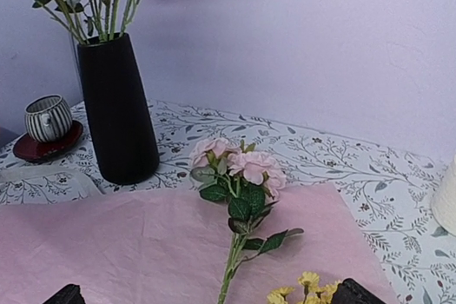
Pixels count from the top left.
> If someone meant to list the mug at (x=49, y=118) and the black vase from right to left but mistakenly went left to right, which would they name first, the black vase or the mug?
the mug
> If a detector's box for the black vase landed squarely on the mug, is the box displaced to the right or left of where it belongs?
left
> If this image were split down the middle into two tiles, which tile would hold the part of the pink wrapping paper at (x=145, y=253), right or left?
left
> The pink wrapping paper at (x=145, y=253) sits toward which compass direction, west or east, if this photo was taken with the camera level and looking north?
west
